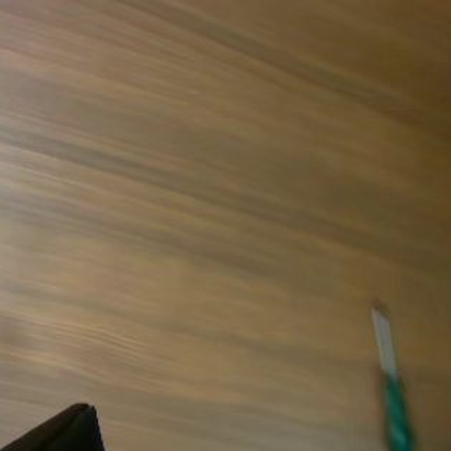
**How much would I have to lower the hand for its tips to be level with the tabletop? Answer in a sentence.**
To bring its tips level with the tabletop, the hand must descend 26.6 cm.

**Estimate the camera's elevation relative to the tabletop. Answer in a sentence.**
The lens's height over the tabletop is 36.0 cm.

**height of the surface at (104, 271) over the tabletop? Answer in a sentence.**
Relative to the tabletop, the height of the surface at (104, 271) is 0.0 cm.

